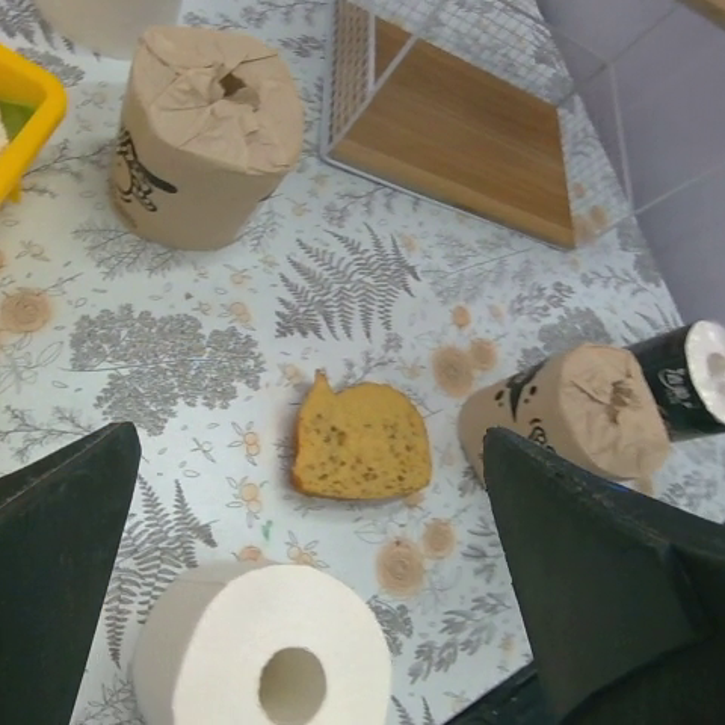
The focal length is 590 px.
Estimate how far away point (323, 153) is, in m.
0.51
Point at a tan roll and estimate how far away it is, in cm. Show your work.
Location: (583, 404)
Edge pixels: (461, 412), (657, 412)
Size in the image = 657 - 461 = 196 px
Physical size ≈ 14.4 cm
Depth = focal length · physical size / size in the image = 590 · 14.4 / 196 = 43.3 cm
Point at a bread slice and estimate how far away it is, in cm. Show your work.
Location: (361, 437)
Edge pixels: (359, 499), (371, 385)
Size in the image = √((371 - 359)² + (499 - 385)²) = 115 px
Physical size ≈ 8.3 cm
Depth = focal length · physical size / size in the image = 590 · 8.3 / 115 = 42.6 cm
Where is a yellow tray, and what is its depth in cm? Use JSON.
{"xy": [12, 76], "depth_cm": 34.7}
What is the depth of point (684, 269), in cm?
72.0
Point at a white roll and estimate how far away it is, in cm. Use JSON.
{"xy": [246, 642], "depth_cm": 27.0}
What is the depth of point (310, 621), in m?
0.29
